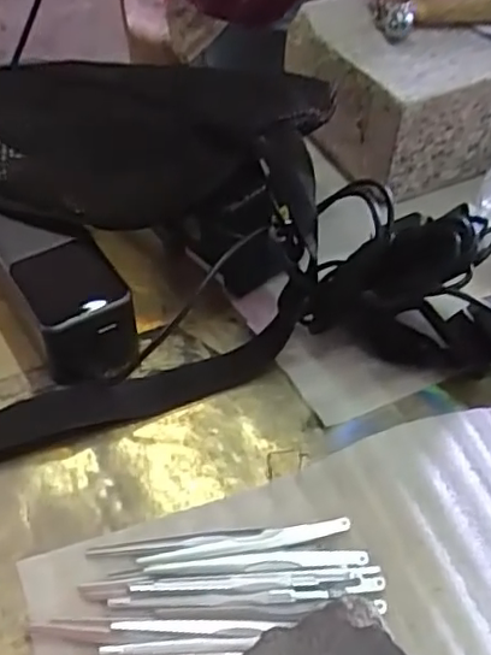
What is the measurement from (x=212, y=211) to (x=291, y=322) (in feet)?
0.245

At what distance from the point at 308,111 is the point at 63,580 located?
0.920ft

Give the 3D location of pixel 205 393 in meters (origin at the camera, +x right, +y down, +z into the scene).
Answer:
(-0.023, 0.037, 0.409)

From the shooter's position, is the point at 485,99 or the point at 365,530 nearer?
the point at 365,530

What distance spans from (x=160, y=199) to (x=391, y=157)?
6.54 inches

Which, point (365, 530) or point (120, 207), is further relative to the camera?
point (120, 207)

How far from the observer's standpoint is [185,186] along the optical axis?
1.339 ft

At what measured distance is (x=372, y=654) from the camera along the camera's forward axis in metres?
0.255

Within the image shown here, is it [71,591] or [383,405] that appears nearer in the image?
[71,591]

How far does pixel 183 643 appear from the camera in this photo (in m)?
0.303

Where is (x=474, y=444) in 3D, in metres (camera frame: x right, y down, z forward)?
(0.119, 0.061, 0.375)

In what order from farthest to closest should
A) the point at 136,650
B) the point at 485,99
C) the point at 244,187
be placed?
1. the point at 485,99
2. the point at 244,187
3. the point at 136,650

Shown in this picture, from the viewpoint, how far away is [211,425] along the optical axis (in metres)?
0.394

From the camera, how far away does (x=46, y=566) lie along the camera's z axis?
0.336 metres

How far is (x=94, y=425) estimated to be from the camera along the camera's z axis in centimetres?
38.1

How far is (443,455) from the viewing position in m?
0.365

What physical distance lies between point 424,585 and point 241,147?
239mm

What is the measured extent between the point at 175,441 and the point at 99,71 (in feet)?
0.815

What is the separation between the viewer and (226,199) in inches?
15.94

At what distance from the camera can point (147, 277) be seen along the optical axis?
18.41 inches

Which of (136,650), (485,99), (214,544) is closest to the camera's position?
(136,650)

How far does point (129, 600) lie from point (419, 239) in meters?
0.228

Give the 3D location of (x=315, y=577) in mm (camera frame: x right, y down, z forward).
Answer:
(32, 113, 319)
